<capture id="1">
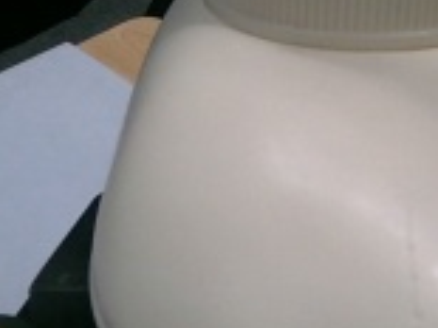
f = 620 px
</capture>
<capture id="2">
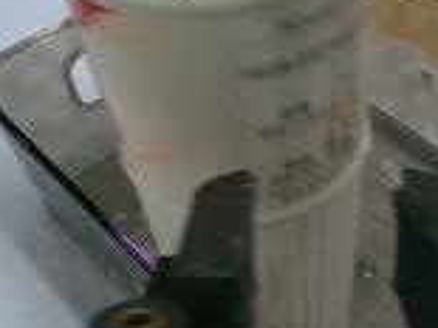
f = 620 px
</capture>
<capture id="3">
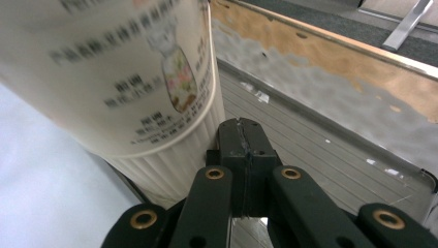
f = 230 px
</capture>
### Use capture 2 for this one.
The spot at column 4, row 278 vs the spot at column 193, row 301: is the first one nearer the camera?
No

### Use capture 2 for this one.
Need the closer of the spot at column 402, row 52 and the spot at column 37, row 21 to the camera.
The spot at column 402, row 52 is nearer.

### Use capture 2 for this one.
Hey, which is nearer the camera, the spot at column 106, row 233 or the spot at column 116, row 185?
Should be the spot at column 106, row 233.

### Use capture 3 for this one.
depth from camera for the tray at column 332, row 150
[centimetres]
Depth: 18.4 cm.

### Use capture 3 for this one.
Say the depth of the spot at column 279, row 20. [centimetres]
The depth is 16.8 cm.

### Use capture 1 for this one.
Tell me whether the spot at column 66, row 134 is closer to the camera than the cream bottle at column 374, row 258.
No

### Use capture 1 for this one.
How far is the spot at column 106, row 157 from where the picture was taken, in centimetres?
Around 39.1 cm.

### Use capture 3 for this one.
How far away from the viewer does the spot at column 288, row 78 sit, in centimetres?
That's 20.4 cm.

